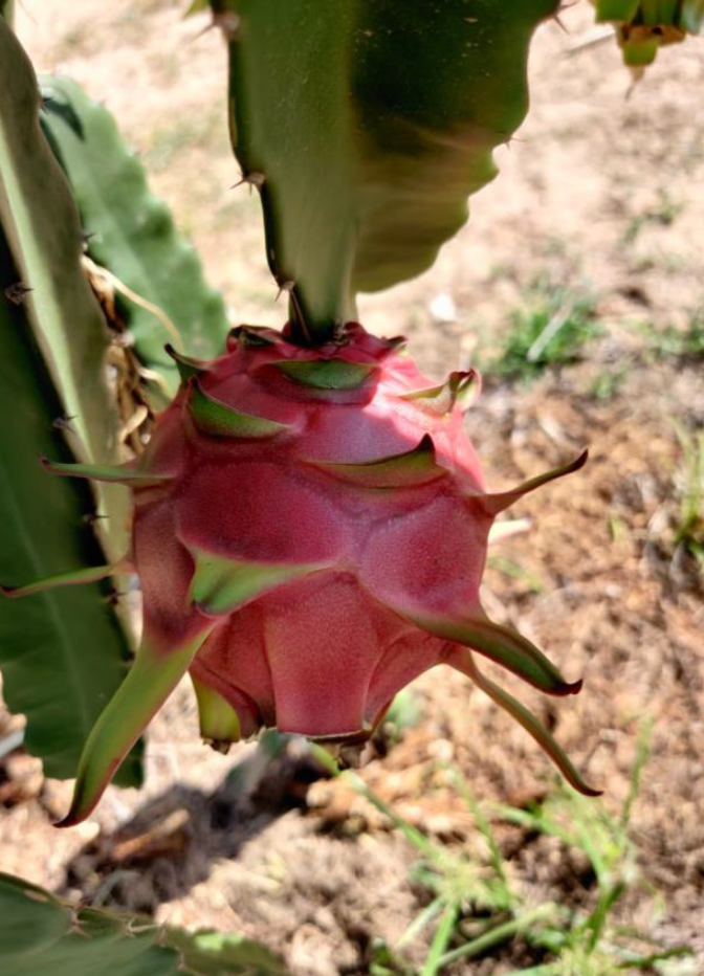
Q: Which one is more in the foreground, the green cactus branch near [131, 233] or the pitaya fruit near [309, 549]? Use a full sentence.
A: When the green cactus branch near [131, 233] and the pitaya fruit near [309, 549] are compared by distance to the camera, the closer is the pitaya fruit.
